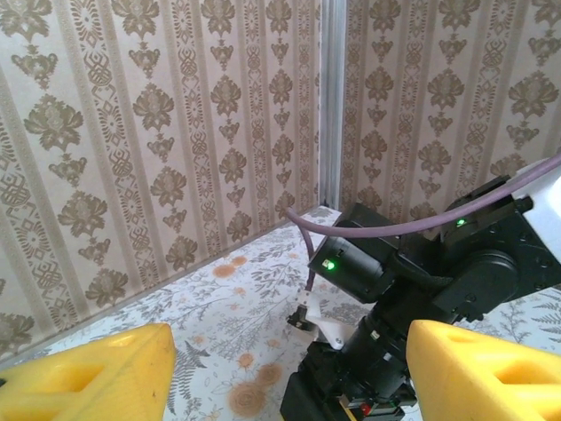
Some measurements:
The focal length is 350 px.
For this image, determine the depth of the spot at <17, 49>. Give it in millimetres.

Approx. 413 millimetres.

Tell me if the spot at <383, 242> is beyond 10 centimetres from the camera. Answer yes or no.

Yes.

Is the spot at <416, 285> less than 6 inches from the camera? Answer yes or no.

No.

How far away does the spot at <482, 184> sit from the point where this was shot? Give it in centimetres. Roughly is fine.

Approx. 65 centimetres.

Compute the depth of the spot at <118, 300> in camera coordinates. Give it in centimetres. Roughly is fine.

Approx. 60 centimetres.

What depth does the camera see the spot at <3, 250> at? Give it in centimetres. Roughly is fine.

Approx. 46 centimetres.

